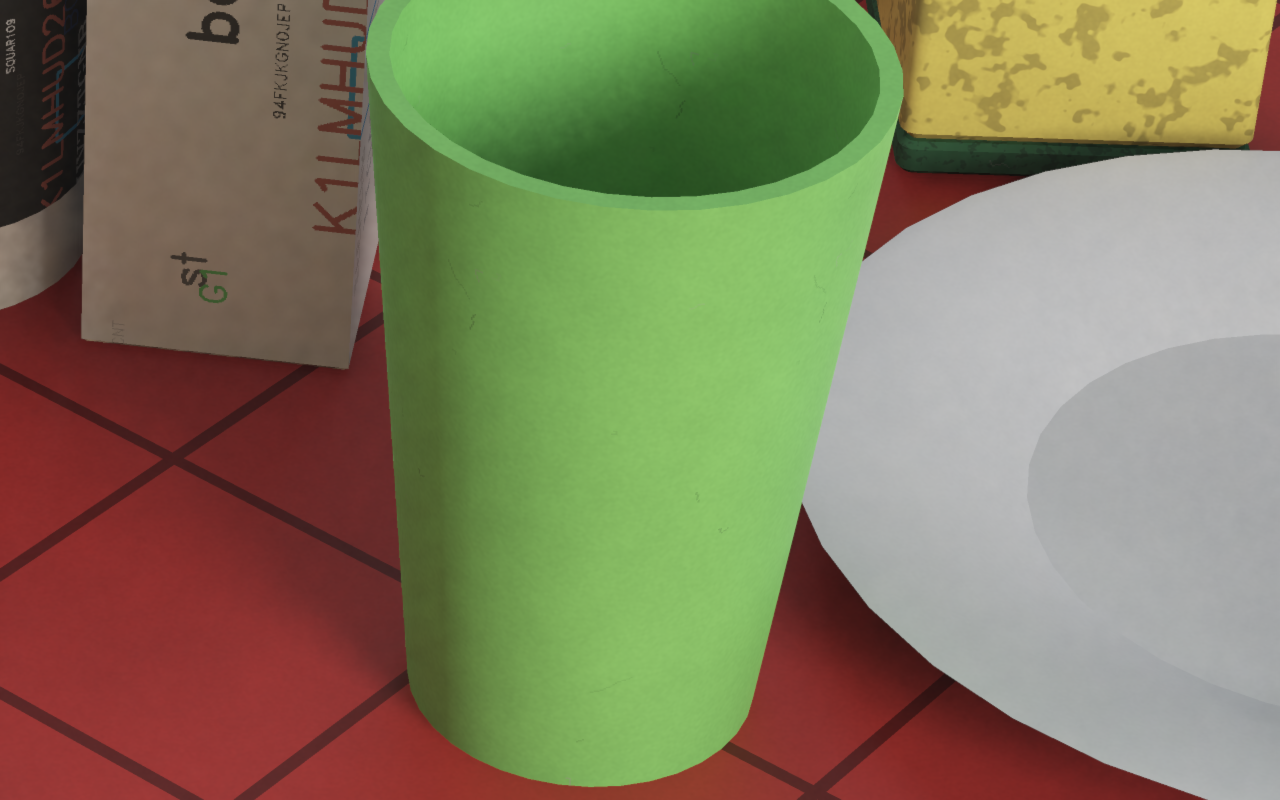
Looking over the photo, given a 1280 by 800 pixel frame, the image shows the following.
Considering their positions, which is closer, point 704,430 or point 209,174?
point 704,430

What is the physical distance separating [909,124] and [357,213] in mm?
109

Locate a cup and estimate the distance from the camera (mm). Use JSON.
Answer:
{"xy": [611, 351], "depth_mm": 645}

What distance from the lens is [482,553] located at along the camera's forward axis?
26.53 inches

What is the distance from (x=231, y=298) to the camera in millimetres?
765

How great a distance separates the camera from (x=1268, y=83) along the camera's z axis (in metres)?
0.859

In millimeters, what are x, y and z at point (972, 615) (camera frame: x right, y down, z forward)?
(46, 30, 714)

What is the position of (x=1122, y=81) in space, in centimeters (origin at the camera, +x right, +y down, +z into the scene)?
(7.7, -5.1, 81.9)

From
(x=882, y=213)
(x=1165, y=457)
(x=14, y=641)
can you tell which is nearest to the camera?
(x=14, y=641)

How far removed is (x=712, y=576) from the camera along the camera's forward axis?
2.218 ft

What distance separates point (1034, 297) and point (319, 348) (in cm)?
10.9

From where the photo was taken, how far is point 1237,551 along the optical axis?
74.4 centimetres

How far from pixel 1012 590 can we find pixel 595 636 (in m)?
0.074

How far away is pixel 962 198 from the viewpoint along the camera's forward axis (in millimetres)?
823

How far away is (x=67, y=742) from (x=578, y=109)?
0.110 metres

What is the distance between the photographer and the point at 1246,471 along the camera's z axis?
761 millimetres

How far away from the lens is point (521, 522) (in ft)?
2.188

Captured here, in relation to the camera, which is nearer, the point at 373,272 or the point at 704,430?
the point at 704,430
